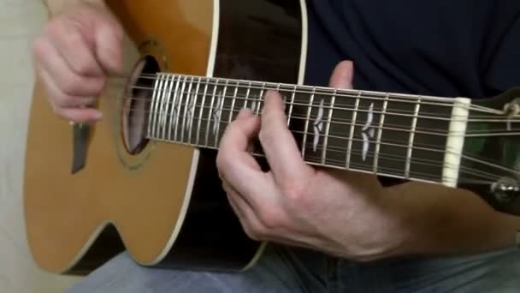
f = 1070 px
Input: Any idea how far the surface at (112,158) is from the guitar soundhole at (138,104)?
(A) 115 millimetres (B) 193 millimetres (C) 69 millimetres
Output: C
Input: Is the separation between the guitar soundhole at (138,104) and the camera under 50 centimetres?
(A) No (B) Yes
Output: A
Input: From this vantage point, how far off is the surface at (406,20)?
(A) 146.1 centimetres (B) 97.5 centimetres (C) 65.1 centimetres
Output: B
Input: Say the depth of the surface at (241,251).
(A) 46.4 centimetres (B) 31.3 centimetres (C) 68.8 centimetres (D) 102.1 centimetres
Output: D
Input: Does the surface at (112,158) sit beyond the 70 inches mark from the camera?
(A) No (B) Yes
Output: A
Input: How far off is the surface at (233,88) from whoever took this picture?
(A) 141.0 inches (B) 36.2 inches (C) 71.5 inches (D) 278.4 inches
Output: B
